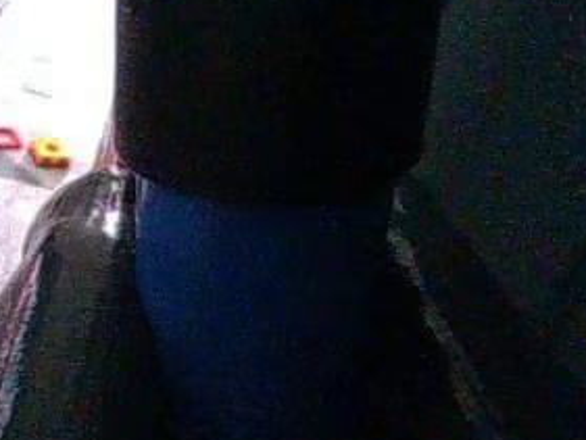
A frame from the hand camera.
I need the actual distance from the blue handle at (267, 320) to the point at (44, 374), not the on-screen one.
~17 mm.
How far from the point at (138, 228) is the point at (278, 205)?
~13 mm.
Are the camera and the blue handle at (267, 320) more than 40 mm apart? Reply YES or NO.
YES.
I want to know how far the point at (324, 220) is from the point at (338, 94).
~9 mm.
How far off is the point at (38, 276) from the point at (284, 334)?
~20 mm.
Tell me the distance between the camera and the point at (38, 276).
~66 mm.
